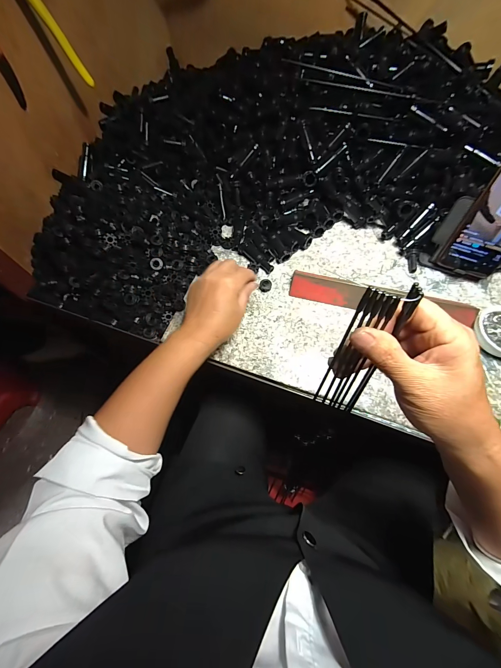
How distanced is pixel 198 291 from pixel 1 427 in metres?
1.321

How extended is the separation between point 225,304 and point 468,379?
9.14 inches

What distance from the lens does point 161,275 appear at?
0.438m

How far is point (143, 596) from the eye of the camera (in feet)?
0.624

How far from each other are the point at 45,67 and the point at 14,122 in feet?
0.303

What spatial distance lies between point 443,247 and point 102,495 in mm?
538

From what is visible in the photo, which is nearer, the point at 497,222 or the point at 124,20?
the point at 497,222

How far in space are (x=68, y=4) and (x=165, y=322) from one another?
0.465 meters

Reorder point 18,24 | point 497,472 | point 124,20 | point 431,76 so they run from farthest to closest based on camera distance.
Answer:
point 124,20
point 431,76
point 18,24
point 497,472

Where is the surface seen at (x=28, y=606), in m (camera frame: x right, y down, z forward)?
(-0.136, 0.167, 0.171)

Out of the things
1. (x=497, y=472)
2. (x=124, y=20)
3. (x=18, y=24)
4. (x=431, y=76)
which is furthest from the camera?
(x=124, y=20)

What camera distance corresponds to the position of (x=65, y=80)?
41.6 centimetres

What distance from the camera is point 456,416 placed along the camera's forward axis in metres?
0.181

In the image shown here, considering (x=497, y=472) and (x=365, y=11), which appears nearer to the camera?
(x=497, y=472)

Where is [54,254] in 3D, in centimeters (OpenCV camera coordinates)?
(-32.5, -13.2, 46.1)

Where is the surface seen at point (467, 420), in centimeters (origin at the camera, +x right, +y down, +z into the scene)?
(14.1, 5.7, 18.1)

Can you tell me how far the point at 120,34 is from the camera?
48.4cm

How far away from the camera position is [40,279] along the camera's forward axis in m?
0.461

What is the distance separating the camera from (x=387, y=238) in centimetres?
47.9

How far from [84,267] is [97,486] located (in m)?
0.333

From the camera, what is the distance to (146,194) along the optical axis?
45.4cm

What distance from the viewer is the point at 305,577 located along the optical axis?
239mm
